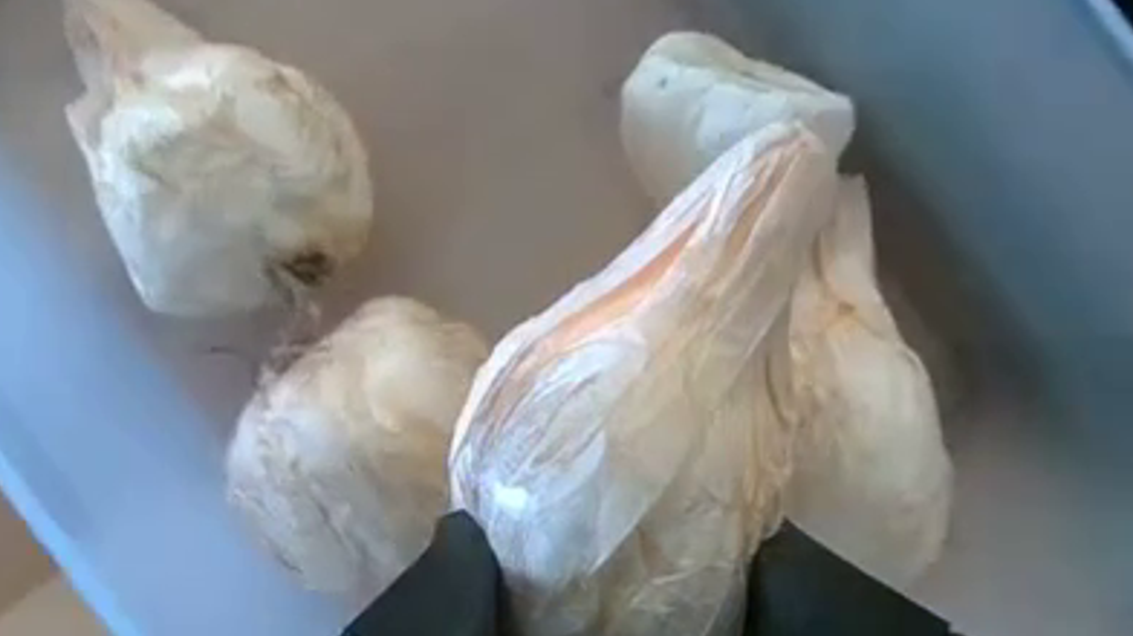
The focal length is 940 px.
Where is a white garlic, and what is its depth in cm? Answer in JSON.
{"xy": [218, 137], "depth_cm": 12.6}
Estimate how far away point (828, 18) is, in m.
0.152
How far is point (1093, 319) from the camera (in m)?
0.136
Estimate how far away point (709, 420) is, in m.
0.096
